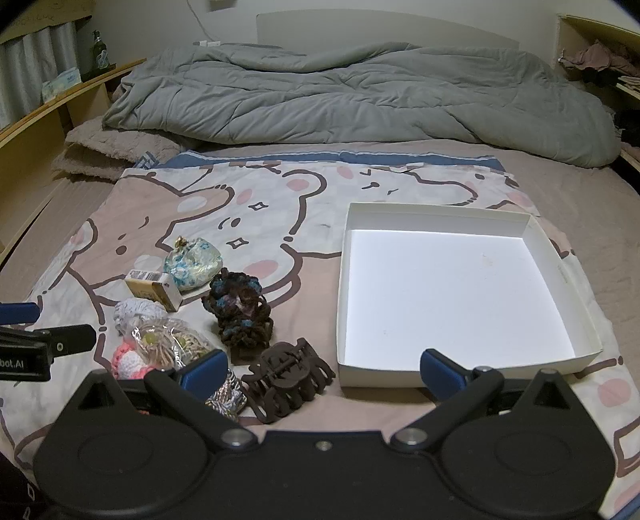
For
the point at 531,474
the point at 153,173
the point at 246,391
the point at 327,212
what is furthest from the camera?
the point at 153,173

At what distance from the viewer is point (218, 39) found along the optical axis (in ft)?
3.06

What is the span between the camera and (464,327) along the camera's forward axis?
334mm

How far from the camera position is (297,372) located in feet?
0.86

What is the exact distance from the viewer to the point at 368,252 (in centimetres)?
43.2

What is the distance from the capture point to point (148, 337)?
282mm

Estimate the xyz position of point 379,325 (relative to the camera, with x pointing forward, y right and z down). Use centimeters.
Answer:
(34.6, 6.2, 5.6)

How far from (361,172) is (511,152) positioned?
0.52 meters

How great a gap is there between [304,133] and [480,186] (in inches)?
18.82

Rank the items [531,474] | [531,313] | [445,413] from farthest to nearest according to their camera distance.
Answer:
[531,313] → [445,413] → [531,474]

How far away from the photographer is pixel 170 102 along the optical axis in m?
0.65

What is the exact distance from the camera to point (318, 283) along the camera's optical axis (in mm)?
397

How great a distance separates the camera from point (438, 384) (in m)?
0.11

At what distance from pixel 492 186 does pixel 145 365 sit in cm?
68.3

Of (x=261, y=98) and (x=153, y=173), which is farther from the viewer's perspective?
(x=261, y=98)

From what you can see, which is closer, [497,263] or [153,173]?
[497,263]

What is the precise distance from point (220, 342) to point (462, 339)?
28.9cm

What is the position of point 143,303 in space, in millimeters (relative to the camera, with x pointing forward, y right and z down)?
(334, -238, 34)

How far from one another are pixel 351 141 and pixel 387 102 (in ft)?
0.54

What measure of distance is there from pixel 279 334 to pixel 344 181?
35.6 centimetres

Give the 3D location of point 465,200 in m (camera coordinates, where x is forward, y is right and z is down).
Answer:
(0.525, 0.272, -0.152)

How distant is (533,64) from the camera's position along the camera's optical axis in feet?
2.45

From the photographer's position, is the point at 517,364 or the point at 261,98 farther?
the point at 261,98
